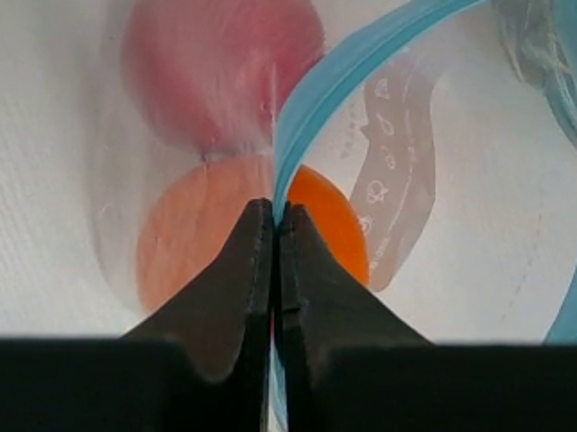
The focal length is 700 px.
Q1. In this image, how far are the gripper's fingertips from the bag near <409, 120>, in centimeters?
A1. Something like 19.5 cm.

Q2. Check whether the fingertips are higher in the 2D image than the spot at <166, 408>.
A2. Yes.

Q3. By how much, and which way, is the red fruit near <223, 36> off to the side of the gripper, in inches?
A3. For the red fruit near <223, 36>: 1.0 in left.

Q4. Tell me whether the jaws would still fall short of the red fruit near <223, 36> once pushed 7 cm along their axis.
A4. yes

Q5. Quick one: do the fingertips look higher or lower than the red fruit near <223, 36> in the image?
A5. The fingertips are lower in the image.

